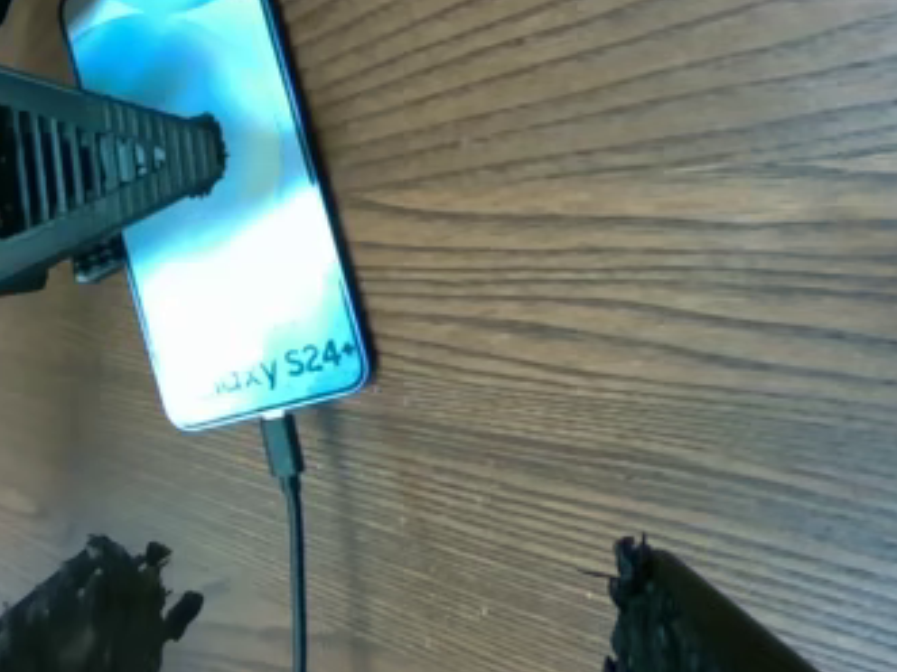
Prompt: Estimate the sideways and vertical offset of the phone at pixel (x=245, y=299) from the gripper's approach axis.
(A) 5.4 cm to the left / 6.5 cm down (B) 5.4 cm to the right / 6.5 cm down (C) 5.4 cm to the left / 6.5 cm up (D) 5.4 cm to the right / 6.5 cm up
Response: A

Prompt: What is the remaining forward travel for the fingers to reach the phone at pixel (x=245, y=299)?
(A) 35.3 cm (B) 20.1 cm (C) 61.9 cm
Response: B

